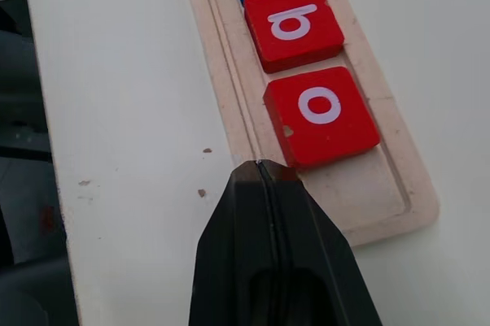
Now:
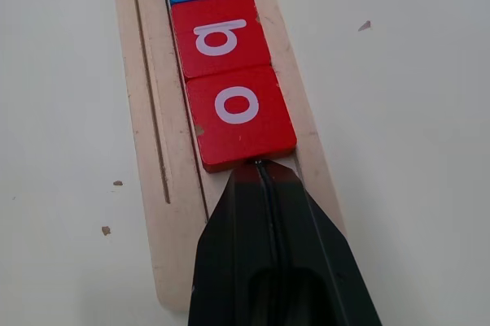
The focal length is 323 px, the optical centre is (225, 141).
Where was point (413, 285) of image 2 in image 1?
out of view
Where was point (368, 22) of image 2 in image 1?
out of view
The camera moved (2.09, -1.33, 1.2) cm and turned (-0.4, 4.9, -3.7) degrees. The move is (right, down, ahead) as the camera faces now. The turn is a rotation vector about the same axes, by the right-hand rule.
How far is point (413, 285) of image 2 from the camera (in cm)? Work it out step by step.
Same point in image 1: out of view, so can't triangulate
Estimated depth ≈ 11.0 cm
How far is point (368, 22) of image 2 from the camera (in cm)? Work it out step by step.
Same point in image 1: out of view, so can't triangulate
Estimated depth ≈ 13.6 cm
